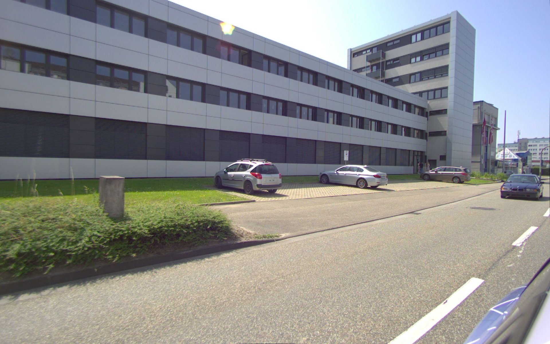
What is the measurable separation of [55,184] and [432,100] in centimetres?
4968

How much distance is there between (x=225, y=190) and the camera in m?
14.4

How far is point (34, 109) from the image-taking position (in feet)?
46.7

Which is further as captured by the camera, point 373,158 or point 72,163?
point 373,158

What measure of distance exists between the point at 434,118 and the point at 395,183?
29189 mm

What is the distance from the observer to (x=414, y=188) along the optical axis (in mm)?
19738

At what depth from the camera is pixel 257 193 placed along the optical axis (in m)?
13.4

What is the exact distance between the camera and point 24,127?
46.7 ft

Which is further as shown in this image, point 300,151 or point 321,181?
point 300,151

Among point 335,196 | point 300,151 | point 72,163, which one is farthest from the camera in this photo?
point 300,151

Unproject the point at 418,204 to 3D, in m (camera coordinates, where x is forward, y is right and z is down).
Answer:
(12.16, 6.31, 1.46)

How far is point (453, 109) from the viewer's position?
4294 centimetres

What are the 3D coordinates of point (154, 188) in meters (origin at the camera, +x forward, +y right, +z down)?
(12.89, -5.28, 0.85)

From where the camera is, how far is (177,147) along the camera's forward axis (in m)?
19.2

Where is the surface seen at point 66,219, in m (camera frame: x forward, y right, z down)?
(4.19, -3.02, 0.72)

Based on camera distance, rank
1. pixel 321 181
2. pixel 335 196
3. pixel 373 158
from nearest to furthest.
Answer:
pixel 335 196, pixel 321 181, pixel 373 158

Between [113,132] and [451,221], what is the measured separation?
17.2 metres

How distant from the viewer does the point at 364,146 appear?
3299 centimetres

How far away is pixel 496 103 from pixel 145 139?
65813 mm

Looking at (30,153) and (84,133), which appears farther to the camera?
(84,133)

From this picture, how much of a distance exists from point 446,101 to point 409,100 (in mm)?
9275

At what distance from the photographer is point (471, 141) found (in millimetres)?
47435

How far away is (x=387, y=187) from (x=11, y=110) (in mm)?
21626
